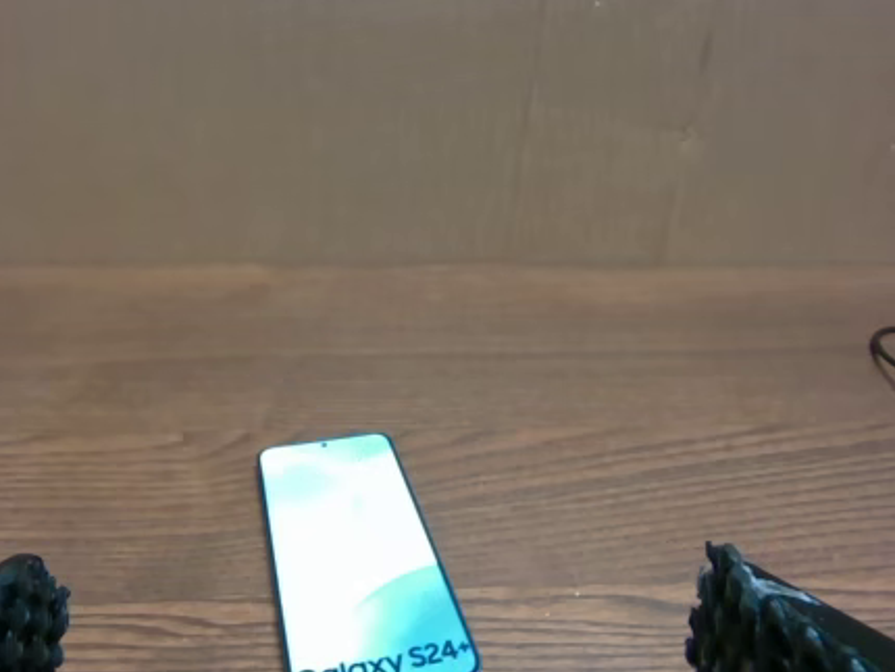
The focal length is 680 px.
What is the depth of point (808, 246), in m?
0.65
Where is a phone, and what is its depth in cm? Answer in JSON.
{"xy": [375, 637], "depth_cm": 27.3}
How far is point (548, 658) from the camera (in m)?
0.28
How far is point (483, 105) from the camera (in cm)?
56.8
